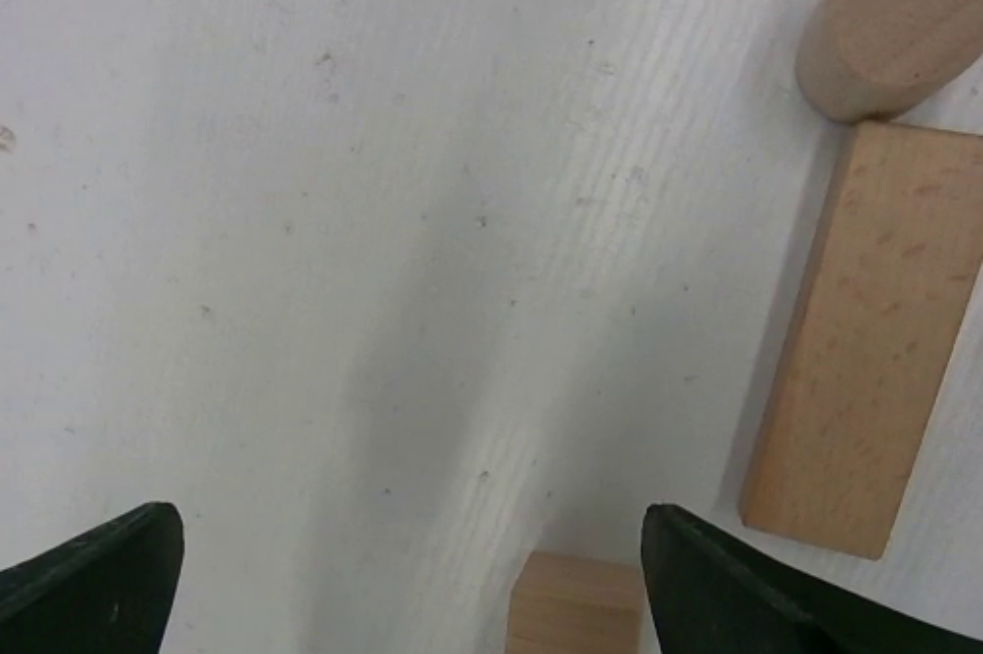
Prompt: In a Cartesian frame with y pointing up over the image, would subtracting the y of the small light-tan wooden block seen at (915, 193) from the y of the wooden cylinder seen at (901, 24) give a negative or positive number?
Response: positive

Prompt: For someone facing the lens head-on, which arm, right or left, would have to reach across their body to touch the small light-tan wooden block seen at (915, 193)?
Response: right

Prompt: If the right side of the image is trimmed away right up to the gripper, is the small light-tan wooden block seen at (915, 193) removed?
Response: yes

